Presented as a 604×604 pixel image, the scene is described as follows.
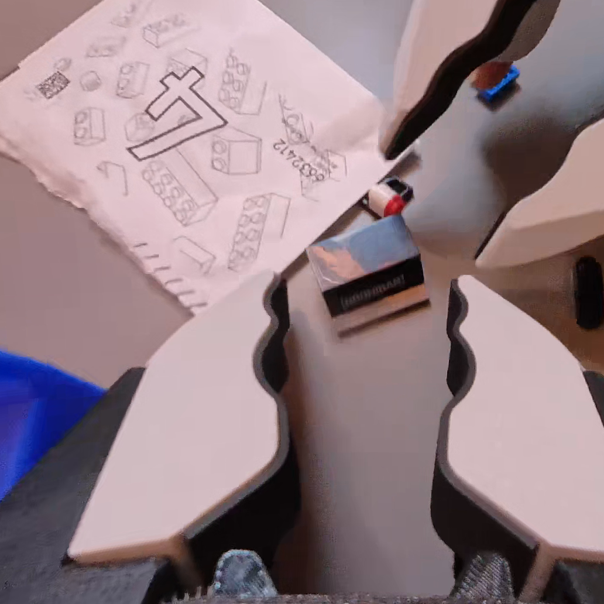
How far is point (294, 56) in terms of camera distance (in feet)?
0.58

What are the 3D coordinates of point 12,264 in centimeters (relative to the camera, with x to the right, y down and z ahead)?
(-9.6, -1.3, 17.8)

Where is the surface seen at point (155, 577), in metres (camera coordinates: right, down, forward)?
(-0.017, 0.034, 0.061)

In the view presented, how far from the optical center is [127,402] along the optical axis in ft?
0.29

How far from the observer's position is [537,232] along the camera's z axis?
110mm

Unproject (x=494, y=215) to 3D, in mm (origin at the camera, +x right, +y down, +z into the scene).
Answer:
(67, -30, 154)

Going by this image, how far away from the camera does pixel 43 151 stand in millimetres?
186

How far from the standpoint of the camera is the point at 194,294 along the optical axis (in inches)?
6.28

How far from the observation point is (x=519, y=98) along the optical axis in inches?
6.61

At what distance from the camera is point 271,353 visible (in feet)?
0.33

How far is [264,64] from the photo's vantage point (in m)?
0.18

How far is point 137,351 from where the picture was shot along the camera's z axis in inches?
6.29
